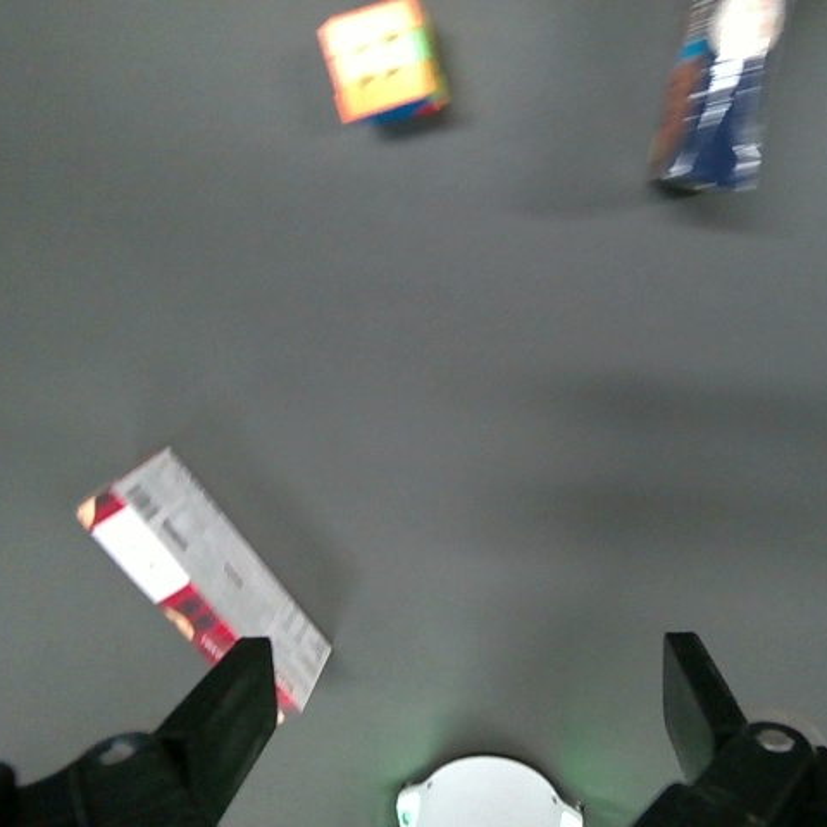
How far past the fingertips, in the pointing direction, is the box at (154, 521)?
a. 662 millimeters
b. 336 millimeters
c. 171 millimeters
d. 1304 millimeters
b
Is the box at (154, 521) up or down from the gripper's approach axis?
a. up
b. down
b
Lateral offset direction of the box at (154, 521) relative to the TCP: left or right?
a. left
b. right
a
